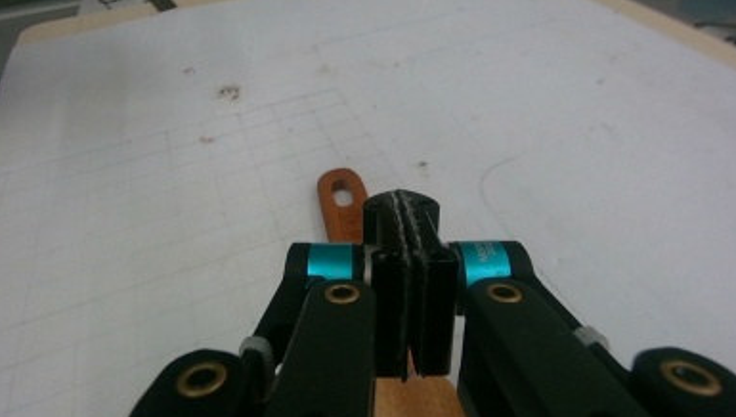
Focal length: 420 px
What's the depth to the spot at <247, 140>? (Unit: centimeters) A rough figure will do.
Somewhere near 26 cm.
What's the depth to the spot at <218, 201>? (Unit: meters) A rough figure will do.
About 0.22 m.
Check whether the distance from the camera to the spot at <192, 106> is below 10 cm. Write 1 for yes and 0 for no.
0
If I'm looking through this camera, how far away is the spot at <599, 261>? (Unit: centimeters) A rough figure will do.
Somewhere near 19 cm.
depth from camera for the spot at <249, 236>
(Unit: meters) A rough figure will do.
It's roughly 0.21 m from the lens.
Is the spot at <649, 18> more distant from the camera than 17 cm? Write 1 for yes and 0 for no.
1
